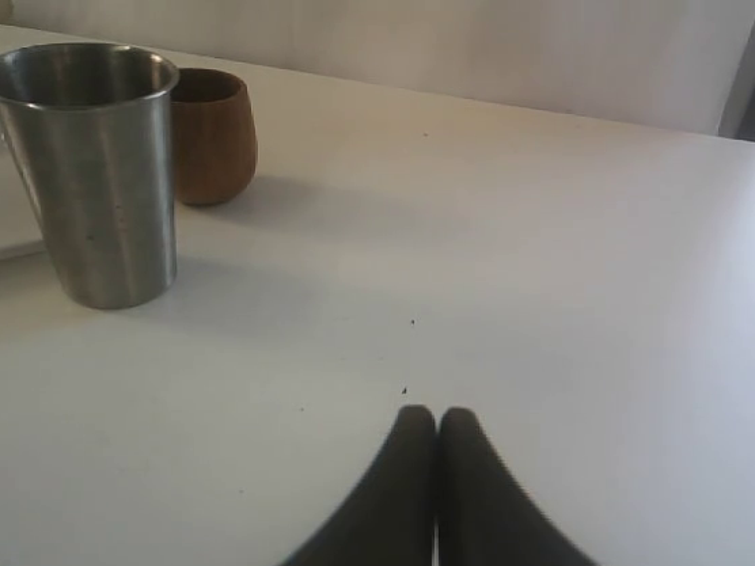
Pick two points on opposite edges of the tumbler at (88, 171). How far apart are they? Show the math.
True span ≈ 13.4 cm
Endpoints: (88, 44), (88, 306)
Span in pixels = 306 − 44 = 262 px
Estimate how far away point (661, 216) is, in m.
0.528
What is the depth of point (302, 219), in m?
0.461
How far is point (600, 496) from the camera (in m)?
0.298
